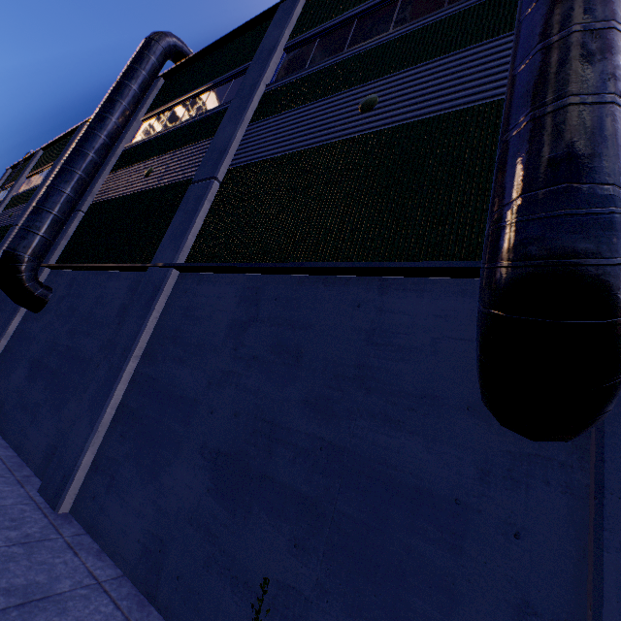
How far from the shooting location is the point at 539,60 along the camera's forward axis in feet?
8.86

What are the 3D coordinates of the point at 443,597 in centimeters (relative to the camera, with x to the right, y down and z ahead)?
(117, 251, 272)

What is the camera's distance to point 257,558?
11.9 ft

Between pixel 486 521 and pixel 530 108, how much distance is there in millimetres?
3573

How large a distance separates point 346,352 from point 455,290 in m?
1.55

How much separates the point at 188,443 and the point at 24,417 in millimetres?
6120

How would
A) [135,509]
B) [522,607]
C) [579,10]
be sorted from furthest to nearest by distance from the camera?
[135,509]
[579,10]
[522,607]

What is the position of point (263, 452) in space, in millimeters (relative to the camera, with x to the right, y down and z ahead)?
(-629, 1899, 4148)

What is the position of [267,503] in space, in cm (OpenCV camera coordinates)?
(-53, 238, 384)

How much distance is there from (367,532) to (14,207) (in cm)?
2751

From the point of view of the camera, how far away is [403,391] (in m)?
3.59

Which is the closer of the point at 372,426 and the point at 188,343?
the point at 372,426

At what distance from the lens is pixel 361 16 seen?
786 centimetres

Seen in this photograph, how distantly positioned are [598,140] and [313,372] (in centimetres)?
352

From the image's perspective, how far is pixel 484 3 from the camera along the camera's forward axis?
5.62 meters

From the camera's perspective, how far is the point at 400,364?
3730 millimetres

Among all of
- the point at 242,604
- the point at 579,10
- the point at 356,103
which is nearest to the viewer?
the point at 579,10

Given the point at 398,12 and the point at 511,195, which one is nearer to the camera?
the point at 511,195

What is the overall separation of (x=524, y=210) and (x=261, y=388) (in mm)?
3768

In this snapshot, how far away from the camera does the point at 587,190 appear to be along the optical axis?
2051 millimetres

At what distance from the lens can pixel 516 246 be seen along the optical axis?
2.21 meters

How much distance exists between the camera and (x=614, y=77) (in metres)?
2.32

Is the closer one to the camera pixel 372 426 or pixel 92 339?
pixel 372 426
